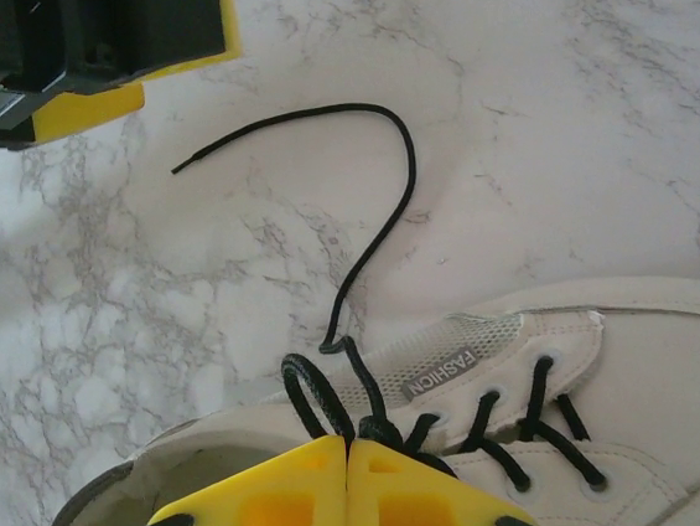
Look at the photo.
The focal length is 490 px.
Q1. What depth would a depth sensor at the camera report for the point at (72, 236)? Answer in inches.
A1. approx. 12.6 in

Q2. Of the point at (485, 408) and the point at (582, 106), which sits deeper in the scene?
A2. the point at (582, 106)

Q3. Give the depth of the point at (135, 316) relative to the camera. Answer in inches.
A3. approx. 10.8 in

